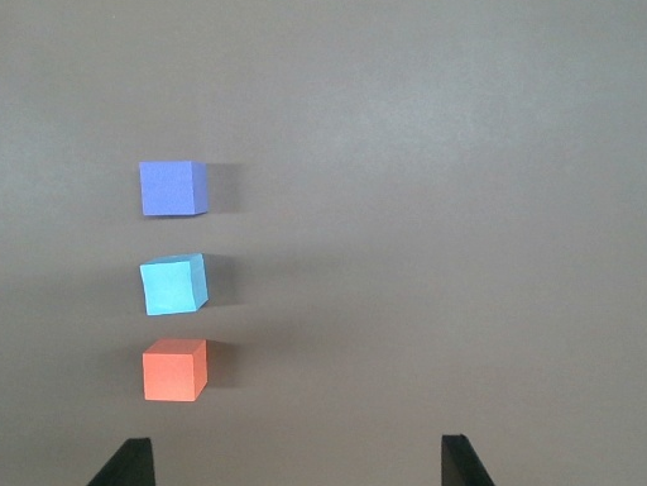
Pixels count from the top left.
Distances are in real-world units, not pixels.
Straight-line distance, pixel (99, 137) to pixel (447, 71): 435 mm.
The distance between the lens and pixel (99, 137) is 617 mm.
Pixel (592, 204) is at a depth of 606 mm.
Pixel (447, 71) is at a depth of 592 mm.
